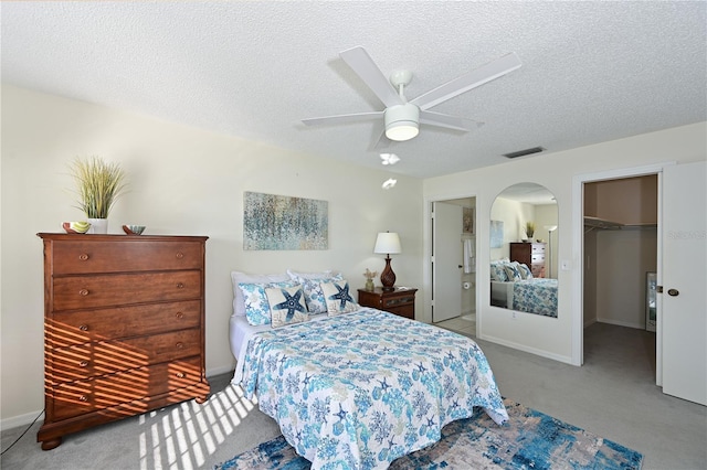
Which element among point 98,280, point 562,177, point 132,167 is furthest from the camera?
point 562,177

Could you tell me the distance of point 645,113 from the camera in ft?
8.79

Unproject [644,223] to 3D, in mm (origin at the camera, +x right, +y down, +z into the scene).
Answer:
(4532, -181, 4848)

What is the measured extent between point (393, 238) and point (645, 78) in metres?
2.88

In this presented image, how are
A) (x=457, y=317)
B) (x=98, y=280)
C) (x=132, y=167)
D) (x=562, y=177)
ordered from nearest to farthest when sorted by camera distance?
(x=98, y=280), (x=132, y=167), (x=562, y=177), (x=457, y=317)

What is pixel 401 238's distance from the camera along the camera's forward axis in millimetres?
5070

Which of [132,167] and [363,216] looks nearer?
[132,167]

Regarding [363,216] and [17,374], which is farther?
[363,216]

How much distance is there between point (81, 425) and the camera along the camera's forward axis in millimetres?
2139

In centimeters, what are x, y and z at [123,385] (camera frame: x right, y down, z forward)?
(-171, 112, 231)

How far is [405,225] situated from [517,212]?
1.63 m

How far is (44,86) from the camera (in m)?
2.31

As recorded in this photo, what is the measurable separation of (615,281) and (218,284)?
644 cm

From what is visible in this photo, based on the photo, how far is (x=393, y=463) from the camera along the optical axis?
1.93 m

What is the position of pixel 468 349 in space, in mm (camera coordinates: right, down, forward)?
(862, 854, 2324)

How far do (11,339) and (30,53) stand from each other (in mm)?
2003

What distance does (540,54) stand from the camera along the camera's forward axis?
188cm

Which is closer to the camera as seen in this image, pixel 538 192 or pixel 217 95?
pixel 217 95

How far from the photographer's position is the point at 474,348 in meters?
2.38

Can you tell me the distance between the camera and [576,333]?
362 cm

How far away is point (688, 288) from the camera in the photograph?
2.82 m

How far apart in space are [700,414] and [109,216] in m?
5.20

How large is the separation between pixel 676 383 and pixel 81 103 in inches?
226
